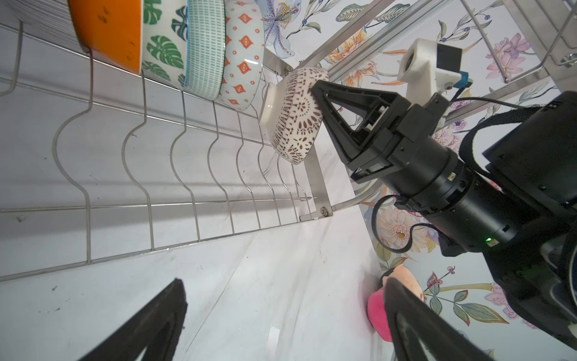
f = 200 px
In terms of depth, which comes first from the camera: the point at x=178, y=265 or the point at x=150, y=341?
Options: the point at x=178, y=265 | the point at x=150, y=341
the point at x=150, y=341
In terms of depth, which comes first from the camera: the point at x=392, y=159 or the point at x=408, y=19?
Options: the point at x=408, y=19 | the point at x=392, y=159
the point at x=392, y=159
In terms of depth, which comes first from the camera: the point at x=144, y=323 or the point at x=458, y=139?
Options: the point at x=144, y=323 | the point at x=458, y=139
the point at x=144, y=323
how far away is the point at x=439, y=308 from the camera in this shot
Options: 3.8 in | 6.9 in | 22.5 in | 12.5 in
22.5 in
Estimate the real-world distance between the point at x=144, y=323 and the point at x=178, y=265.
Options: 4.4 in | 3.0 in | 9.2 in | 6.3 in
6.3 in
